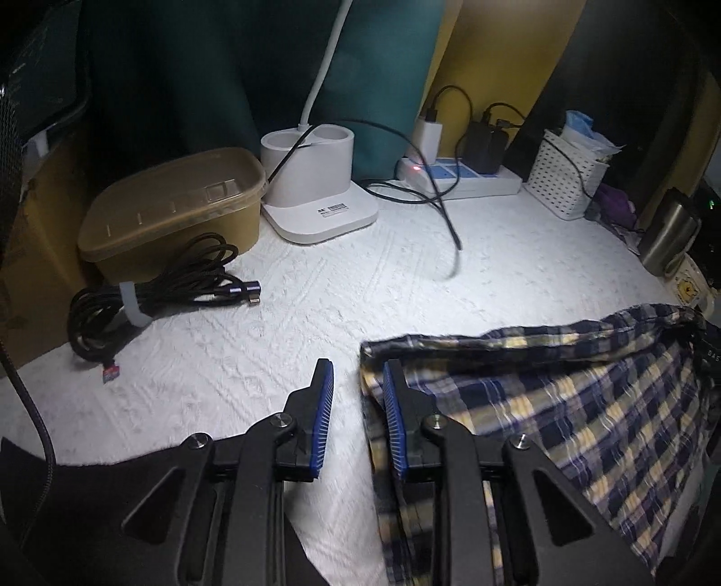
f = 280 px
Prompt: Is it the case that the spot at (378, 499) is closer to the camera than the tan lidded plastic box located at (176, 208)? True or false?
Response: true

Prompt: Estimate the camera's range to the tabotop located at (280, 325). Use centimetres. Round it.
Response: 17 cm

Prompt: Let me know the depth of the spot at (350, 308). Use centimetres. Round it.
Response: 19 cm

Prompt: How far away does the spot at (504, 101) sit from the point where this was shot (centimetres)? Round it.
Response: 26 cm

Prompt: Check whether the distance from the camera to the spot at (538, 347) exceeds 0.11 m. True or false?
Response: true

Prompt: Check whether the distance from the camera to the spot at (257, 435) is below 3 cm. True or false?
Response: false

